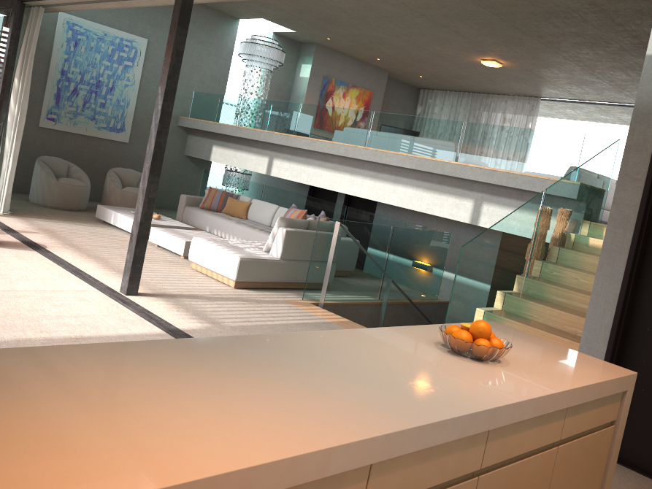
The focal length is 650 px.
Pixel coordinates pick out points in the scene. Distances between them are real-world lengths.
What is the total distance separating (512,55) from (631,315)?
8518 mm

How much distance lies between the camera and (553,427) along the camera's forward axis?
8.51 ft

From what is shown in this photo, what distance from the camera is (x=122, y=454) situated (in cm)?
137

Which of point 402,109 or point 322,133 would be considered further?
point 402,109

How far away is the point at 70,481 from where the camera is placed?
124 centimetres

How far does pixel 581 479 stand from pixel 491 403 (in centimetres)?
106

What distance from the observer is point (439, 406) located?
81.5 inches

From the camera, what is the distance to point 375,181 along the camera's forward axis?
9791 millimetres

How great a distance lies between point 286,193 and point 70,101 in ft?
14.0

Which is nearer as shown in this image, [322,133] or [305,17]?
[322,133]

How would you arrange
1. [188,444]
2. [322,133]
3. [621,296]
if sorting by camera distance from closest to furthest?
[188,444] < [621,296] < [322,133]

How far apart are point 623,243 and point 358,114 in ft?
20.1

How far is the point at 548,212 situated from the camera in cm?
669

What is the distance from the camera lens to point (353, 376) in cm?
219

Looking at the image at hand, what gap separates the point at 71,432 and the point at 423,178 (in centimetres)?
810

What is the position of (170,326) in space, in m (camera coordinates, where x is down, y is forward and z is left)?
(0.68, 5.43, 1.29)

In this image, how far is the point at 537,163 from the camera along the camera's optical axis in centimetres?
787

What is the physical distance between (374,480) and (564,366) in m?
1.49

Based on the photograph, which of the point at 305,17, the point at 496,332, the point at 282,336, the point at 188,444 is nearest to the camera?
the point at 188,444

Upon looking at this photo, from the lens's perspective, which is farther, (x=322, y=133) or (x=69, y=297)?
(x=322, y=133)

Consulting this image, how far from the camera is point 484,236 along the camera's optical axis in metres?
5.92

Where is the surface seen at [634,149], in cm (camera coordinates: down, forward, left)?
(-66, 440, -213)

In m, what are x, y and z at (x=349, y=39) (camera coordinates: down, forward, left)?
(-4.35, 13.47, -0.50)
